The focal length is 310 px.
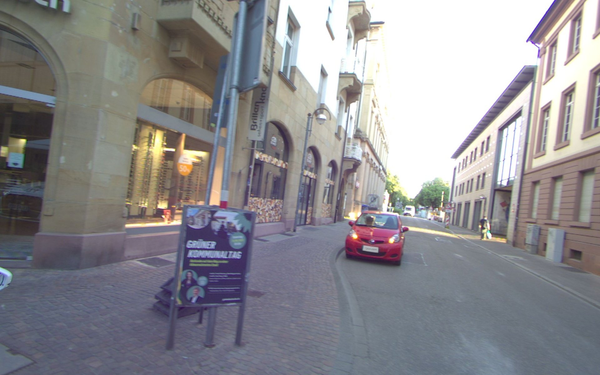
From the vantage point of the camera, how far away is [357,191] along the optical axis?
28.7 m

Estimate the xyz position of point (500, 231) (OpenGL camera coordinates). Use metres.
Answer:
(17.83, -3.07, -27.67)

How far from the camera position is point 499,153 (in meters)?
27.9

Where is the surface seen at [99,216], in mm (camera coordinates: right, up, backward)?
(-3017, -298, -4603)

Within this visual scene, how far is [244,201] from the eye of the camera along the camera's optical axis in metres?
8.66

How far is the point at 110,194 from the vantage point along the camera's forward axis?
4733 mm

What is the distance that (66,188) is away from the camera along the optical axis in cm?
431

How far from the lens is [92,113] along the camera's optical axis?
438 centimetres

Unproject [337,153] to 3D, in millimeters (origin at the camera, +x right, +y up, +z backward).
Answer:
(2225, 2481, -18724)

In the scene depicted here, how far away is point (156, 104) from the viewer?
29.1 feet

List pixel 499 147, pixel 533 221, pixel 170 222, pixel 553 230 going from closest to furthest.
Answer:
1. pixel 170 222
2. pixel 553 230
3. pixel 533 221
4. pixel 499 147

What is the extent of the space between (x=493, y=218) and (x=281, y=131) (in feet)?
81.5

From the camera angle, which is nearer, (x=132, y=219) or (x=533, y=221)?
(x=132, y=219)

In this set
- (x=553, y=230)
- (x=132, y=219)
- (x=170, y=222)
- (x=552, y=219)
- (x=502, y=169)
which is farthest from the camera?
(x=502, y=169)

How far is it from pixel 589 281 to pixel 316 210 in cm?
1055

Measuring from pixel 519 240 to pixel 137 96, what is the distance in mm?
22321

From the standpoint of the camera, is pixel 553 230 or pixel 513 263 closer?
pixel 513 263

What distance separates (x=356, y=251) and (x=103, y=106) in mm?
6639

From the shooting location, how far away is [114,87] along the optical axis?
4621 millimetres

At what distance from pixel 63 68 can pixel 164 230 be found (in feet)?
10.1

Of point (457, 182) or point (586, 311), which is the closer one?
point (586, 311)

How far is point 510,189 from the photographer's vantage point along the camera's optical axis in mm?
27011

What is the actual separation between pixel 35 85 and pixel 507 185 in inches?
1102
